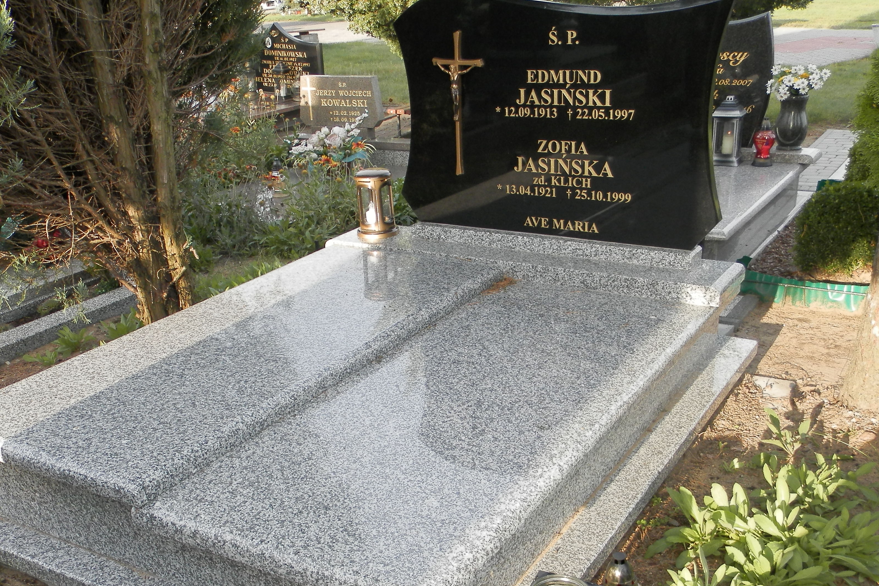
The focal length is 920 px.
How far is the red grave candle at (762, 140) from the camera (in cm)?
511.2
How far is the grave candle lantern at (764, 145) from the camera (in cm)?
511.2
